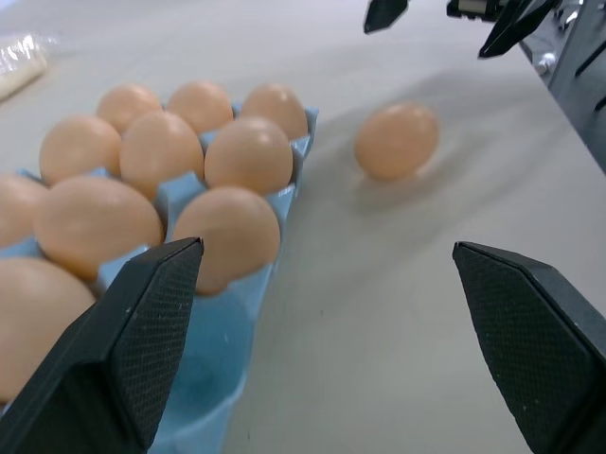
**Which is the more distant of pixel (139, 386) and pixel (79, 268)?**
Pixel (79, 268)

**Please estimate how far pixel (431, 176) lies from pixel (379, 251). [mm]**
68 mm

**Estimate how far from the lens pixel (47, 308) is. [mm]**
115 mm

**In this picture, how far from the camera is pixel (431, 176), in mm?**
222 mm

